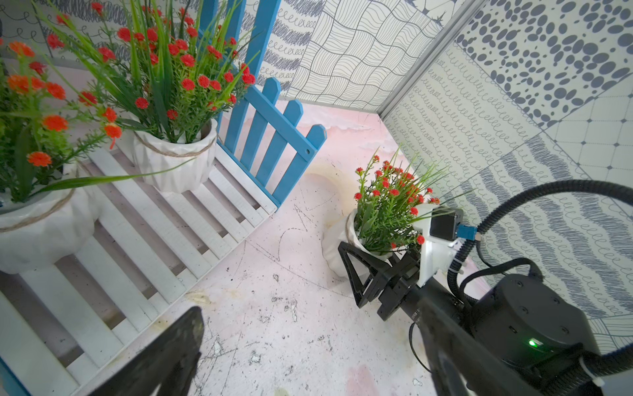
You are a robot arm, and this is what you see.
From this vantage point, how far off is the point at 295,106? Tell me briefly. Roughly 25.4 cm from the viewpoint.
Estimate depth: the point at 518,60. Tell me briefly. Around 51.2 cm.
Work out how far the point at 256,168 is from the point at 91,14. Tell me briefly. My estimate is 30.1 cm.
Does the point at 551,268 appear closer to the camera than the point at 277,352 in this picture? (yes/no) no
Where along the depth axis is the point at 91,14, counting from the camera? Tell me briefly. It's roughly 31.2 cm from the lens.
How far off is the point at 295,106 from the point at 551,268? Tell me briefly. 65.8 cm or so.
